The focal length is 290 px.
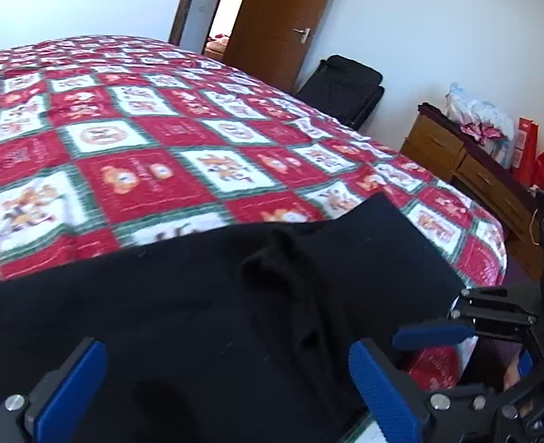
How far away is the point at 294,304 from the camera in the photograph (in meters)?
0.17

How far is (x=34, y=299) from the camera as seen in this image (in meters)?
0.10

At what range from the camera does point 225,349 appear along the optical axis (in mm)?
138

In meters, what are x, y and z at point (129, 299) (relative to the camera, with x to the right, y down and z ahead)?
(-0.071, 0.038, 0.129)

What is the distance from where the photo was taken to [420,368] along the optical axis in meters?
0.19

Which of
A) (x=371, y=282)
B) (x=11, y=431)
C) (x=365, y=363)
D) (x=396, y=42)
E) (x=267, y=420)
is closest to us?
(x=11, y=431)

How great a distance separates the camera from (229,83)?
0.70 meters

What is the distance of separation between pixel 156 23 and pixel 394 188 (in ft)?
8.05

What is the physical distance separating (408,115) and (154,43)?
5.786 feet

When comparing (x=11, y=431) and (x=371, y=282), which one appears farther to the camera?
(x=371, y=282)

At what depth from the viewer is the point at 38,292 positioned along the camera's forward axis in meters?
0.10

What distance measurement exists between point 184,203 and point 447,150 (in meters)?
1.52

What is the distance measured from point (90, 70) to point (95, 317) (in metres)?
0.57

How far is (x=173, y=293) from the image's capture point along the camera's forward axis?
14.4 cm

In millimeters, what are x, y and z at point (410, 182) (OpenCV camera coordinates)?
(231, -68, 442)

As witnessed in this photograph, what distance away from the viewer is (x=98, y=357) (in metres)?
0.08

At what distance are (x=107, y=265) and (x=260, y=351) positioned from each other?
0.09 meters

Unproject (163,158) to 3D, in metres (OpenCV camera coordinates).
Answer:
(-0.104, -0.064, 0.267)

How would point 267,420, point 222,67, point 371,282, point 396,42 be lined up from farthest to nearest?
point 396,42 → point 222,67 → point 371,282 → point 267,420

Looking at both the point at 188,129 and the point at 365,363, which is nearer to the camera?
the point at 365,363

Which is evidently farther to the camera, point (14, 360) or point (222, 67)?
point (222, 67)

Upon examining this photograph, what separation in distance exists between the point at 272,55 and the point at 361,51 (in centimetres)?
84.7

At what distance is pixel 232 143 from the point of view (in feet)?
1.19
